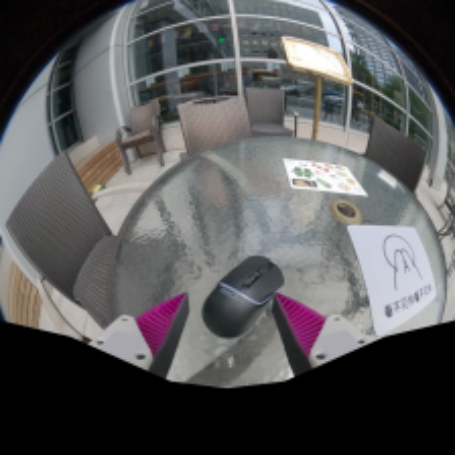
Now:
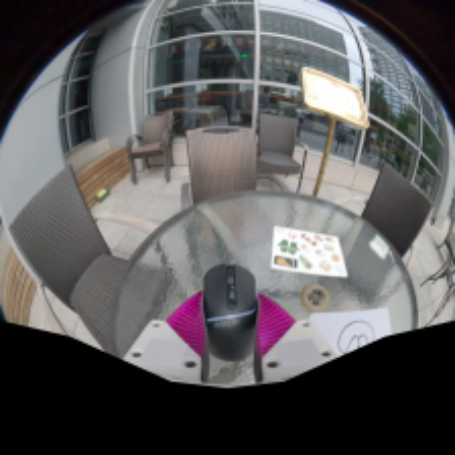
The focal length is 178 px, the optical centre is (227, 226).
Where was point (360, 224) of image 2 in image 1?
[364, 161]
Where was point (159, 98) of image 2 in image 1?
[142, 89]
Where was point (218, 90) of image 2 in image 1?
[200, 73]
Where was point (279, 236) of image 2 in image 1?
[290, 165]
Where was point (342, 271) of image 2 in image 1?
[361, 191]
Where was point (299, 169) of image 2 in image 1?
[292, 134]
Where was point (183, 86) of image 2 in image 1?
[165, 73]
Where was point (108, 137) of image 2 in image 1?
[97, 134]
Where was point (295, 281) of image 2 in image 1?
[319, 197]
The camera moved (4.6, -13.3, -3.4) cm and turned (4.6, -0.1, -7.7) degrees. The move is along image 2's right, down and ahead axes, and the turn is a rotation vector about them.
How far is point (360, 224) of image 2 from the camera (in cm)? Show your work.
Match in image 1: (364, 161)
Lens distortion: too large to triangulate
Depth by eye: about 54.4 cm
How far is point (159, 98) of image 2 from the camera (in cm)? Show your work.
Match in image 1: (142, 89)
Lens distortion: too large to triangulate
Depth by eye: about 223.9 cm
